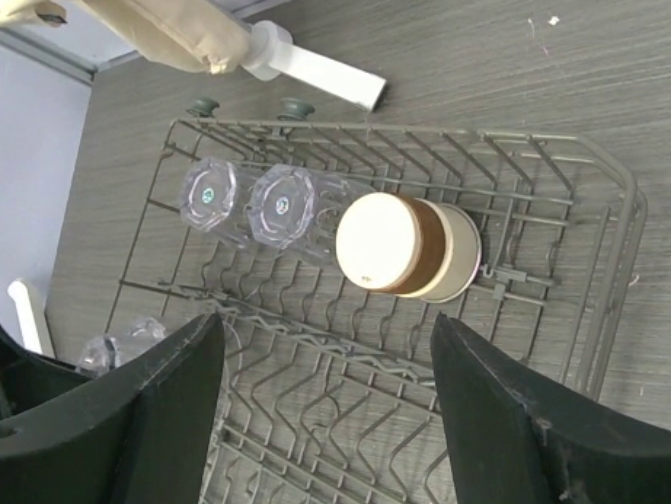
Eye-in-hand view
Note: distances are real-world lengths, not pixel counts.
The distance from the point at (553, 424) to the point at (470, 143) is 40 centimetres.
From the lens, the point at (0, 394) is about 31 centimetres away.
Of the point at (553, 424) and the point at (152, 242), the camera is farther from the point at (152, 242).
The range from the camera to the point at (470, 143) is 46 centimetres.
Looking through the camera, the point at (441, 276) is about 39 centimetres away.
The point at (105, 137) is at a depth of 83 centimetres.
